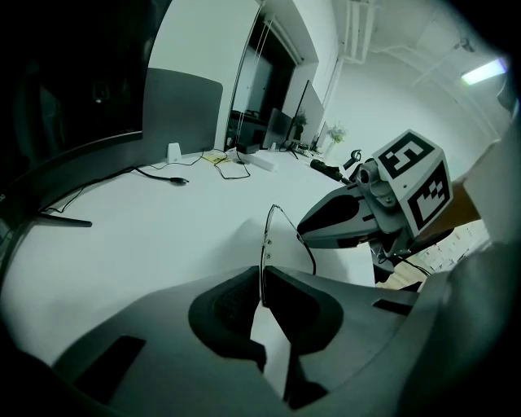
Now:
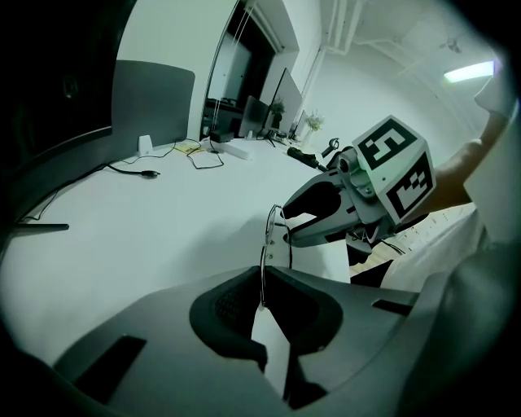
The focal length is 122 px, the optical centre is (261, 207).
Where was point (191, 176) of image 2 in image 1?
[218, 185]
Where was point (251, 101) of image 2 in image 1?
[275, 113]
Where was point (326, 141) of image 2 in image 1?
[347, 153]
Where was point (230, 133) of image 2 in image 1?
[256, 145]
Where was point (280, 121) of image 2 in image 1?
[301, 133]
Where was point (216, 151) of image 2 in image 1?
[243, 161]
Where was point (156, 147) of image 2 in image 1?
[184, 154]
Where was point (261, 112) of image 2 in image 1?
[285, 125]
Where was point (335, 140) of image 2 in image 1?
[357, 152]
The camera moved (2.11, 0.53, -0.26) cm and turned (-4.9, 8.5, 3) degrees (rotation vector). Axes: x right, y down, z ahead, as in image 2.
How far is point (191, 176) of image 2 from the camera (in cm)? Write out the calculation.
Same point in image 1: (218, 185)
Lens distortion: too large to triangulate
Depth ~ 26.5 cm
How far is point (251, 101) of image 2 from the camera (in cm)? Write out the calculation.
Same point in image 1: (275, 113)
Lens distortion: too large to triangulate
Depth ~ 56.9 cm
